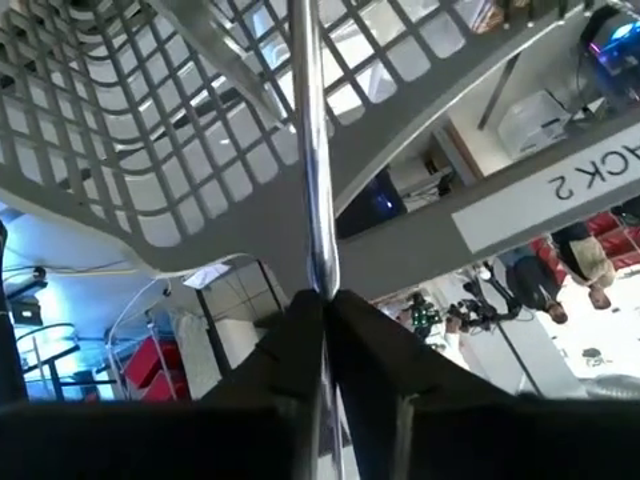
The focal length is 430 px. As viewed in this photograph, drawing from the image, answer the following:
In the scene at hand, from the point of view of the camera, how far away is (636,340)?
135.45 inches

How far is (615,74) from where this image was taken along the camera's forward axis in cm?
246.1

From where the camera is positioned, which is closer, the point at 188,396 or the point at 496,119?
the point at 496,119

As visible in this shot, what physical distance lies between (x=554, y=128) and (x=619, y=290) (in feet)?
4.57

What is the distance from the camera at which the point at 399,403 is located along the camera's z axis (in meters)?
0.06

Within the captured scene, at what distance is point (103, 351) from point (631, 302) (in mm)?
4274

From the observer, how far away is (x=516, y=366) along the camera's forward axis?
3382 millimetres

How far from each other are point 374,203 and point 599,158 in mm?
2470

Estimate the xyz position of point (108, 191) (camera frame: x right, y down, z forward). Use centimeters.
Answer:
(-7.6, -1.7, 14.8)

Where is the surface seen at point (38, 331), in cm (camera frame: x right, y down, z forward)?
(-204.4, 66.3, 293.7)

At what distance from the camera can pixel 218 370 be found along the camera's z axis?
360.2 cm

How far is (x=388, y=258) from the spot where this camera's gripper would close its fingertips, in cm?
3.7

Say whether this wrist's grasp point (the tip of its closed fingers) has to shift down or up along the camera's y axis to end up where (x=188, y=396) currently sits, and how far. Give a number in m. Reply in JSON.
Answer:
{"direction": "down", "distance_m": 1.303}

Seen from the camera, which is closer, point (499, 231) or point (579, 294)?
point (499, 231)

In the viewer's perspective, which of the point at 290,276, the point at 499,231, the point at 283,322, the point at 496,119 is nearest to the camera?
the point at 283,322

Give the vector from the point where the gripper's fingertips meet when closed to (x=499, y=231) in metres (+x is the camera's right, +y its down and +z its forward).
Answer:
(0.048, -0.020, 0.012)

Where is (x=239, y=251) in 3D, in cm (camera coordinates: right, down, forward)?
(-2.9, 0.4, 15.4)

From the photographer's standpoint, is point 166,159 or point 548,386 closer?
point 166,159

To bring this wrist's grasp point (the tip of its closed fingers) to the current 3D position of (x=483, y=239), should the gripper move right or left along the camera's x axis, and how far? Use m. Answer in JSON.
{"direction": "right", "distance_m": 0.045}

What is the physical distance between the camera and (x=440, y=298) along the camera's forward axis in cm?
312.8

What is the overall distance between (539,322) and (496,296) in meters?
0.72

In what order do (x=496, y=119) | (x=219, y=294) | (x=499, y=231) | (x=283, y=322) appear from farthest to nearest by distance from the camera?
(x=219, y=294) > (x=496, y=119) > (x=499, y=231) > (x=283, y=322)

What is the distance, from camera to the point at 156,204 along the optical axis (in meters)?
0.16

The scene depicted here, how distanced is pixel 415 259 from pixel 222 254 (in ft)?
0.22

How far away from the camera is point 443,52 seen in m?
0.13

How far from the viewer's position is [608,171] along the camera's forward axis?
0.11 metres

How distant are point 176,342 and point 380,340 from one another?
12.916 feet
